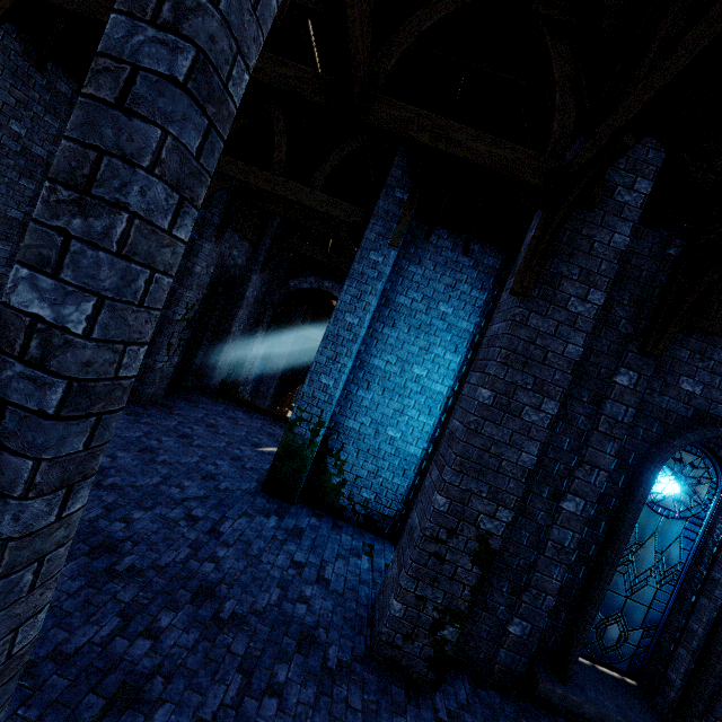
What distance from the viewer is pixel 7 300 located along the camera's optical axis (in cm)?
166

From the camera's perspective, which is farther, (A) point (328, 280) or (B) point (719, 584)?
(A) point (328, 280)

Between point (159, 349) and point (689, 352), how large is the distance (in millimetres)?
11619

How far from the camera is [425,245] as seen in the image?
8289mm

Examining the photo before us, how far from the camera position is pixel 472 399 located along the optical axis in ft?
16.5

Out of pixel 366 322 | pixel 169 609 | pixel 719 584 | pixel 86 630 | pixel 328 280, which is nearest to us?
pixel 86 630

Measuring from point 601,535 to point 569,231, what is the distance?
4284 millimetres

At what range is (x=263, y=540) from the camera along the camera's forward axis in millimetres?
6500

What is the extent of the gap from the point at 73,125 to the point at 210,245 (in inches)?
380

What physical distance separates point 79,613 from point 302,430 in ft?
15.5

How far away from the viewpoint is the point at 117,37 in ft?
5.34

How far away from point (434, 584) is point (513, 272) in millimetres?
4633

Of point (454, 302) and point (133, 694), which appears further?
point (454, 302)

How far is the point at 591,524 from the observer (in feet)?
17.0

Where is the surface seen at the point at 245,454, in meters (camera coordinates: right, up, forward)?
(-3.19, -2.57, 9.95)

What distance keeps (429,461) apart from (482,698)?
156 inches

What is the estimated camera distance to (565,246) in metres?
4.73

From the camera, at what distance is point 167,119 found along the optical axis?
1647mm

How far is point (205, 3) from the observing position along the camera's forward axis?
1.63 m

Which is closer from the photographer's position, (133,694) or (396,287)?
(133,694)

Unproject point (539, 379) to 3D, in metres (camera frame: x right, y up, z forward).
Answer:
(2.35, -0.24, 4.74)

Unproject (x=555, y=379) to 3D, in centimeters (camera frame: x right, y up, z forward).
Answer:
(255, -24, 473)

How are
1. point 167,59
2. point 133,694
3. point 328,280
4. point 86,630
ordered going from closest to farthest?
point 167,59 < point 133,694 < point 86,630 < point 328,280
